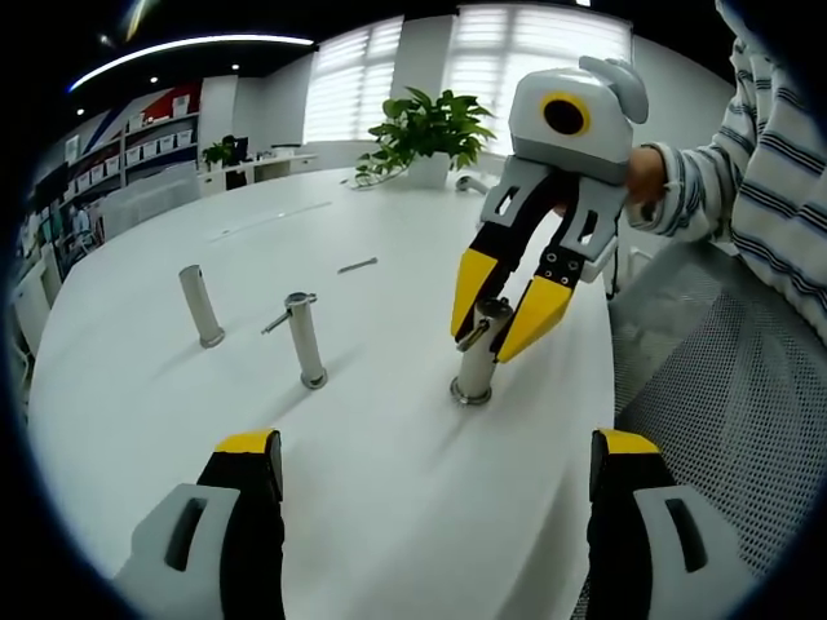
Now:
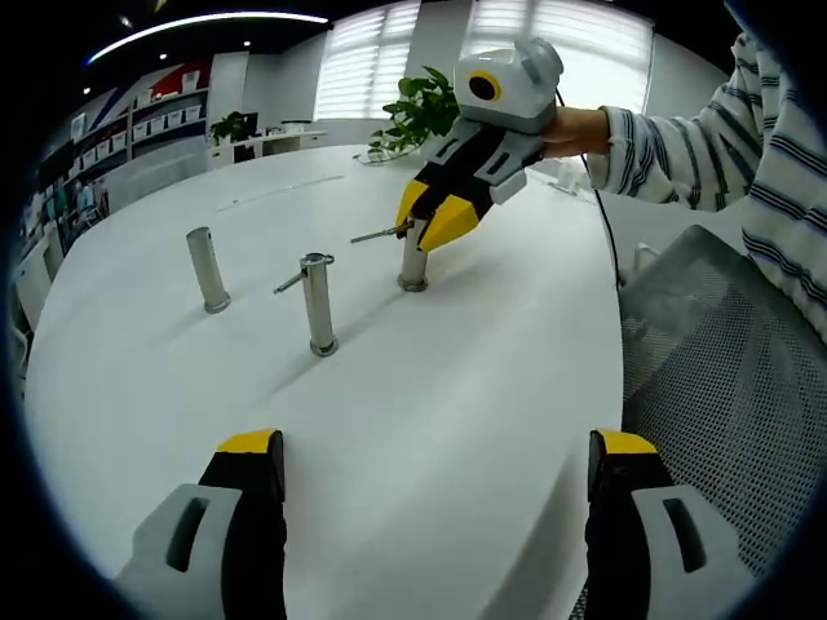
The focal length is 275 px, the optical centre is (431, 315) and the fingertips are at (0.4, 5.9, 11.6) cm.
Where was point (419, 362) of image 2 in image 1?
[407, 389]
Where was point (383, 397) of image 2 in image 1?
[372, 425]
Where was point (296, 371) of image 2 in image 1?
[288, 403]
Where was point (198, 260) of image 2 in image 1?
[191, 297]
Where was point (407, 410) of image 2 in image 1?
[396, 435]
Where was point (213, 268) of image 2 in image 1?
[206, 305]
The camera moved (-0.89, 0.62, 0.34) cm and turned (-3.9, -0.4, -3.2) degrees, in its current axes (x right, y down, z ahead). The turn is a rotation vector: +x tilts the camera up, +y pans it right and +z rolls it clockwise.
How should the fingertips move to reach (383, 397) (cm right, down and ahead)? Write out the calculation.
Same point in image 1: (372, 425)
Lens distortion: too large to triangulate
Estimated depth ≈ 14.7 cm
Right of the camera ≈ -2.7 cm
Down from the camera ≈ 4.5 cm
Offset = (right, down, depth) - fingertips = (-2.7, 4.5, 14.7) - (0.4, 5.9, 11.6) = (-3.1, -1.4, 3.1) cm
Would closing now pinch that exact spot? no
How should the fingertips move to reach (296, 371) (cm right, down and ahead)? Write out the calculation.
Same point in image 1: (288, 403)
Lens distortion: too large to triangulate
Estimated depth ≈ 14.8 cm
Right of the camera ≈ -8.1 cm
Down from the camera ≈ 3.3 cm
Offset = (right, down, depth) - fingertips = (-8.1, 3.3, 14.8) - (0.4, 5.9, 11.6) = (-8.5, -2.6, 3.2) cm
Would closing now pinch that exact spot? no
